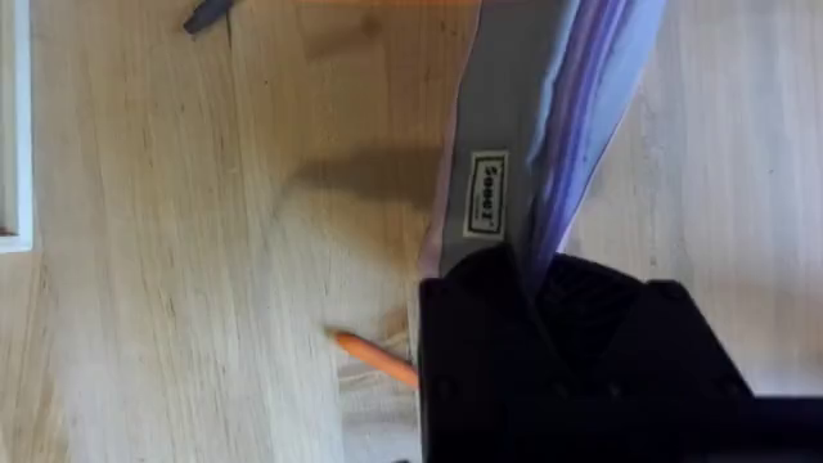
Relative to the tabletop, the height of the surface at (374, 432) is zero millimetres.
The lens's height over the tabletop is two hundred seventy-two millimetres.
